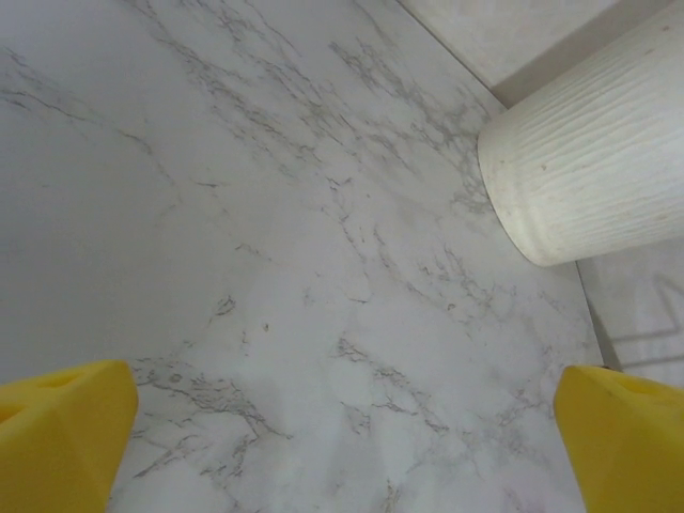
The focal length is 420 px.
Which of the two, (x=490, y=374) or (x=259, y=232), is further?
(x=490, y=374)

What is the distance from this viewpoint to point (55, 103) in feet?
0.63

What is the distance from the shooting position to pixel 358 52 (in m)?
0.41

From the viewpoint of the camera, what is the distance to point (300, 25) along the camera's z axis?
354 millimetres

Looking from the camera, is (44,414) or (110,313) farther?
(110,313)

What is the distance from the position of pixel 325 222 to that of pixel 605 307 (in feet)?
2.04

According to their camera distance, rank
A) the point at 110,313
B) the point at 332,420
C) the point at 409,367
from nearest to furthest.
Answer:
the point at 110,313
the point at 332,420
the point at 409,367

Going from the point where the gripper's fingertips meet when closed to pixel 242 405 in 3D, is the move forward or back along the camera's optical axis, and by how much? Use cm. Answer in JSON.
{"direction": "forward", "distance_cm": 11.5}

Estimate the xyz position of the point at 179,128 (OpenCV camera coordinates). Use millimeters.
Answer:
(-92, -71, 236)

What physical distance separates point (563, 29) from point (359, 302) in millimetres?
546

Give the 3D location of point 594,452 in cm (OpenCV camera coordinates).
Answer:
(5.0, 3.9, 8.2)

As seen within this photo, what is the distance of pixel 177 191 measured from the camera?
0.733ft

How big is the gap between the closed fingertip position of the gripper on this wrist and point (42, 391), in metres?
0.06

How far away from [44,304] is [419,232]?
290mm

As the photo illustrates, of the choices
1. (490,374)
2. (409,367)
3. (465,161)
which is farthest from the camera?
(465,161)

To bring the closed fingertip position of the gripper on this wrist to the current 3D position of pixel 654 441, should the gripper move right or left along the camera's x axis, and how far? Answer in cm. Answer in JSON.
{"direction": "right", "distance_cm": 4.9}

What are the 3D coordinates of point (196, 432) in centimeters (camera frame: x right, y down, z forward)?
(-6.6, 8.1, 19.0)

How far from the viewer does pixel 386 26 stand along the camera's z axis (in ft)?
1.56

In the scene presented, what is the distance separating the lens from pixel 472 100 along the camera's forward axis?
1.960ft

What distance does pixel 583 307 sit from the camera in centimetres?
65.5

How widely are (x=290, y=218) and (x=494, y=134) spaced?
36.7 cm

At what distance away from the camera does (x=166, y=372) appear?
0.623ft

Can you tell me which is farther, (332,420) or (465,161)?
(465,161)

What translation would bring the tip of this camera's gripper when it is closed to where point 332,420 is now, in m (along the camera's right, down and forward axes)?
(-0.005, 0.068, 0.151)

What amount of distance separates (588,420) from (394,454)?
21.3 cm

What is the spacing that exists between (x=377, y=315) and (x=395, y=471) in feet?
0.34

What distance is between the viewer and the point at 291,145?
0.30m
